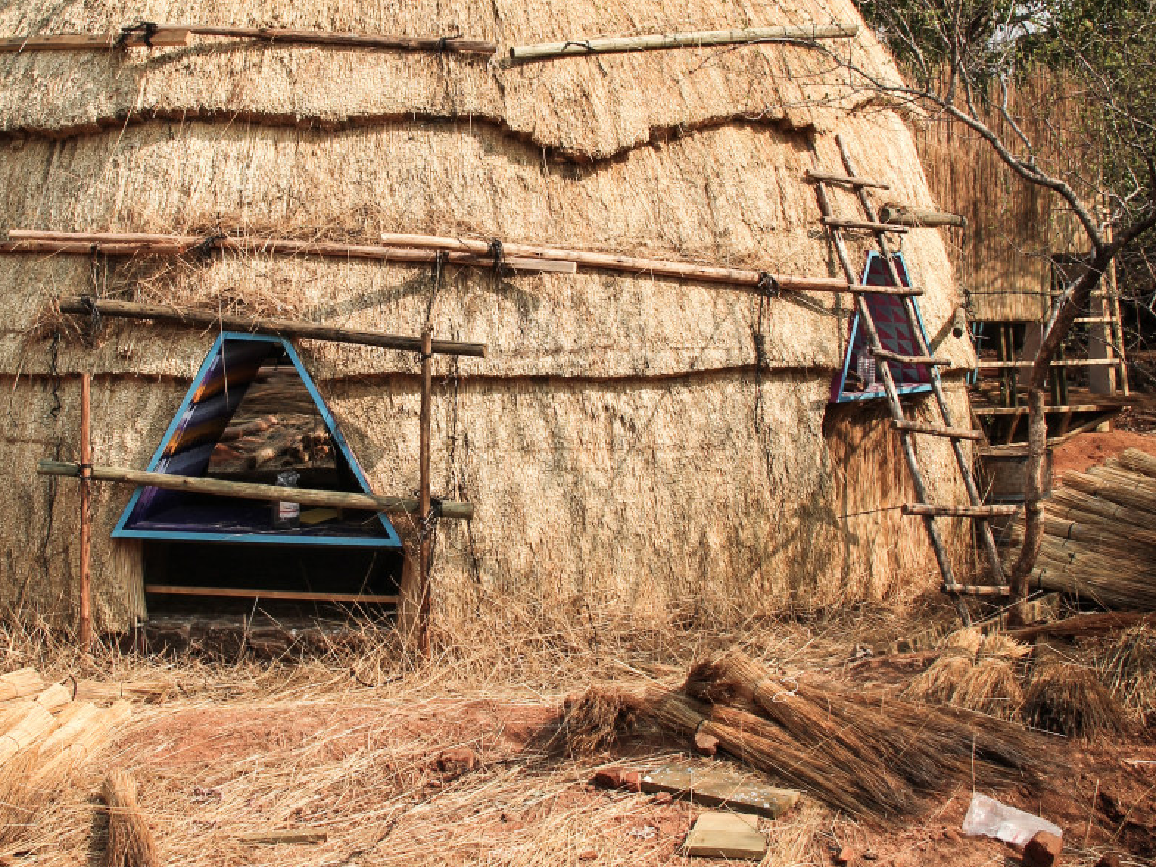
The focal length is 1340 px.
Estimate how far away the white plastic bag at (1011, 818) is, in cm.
472.7
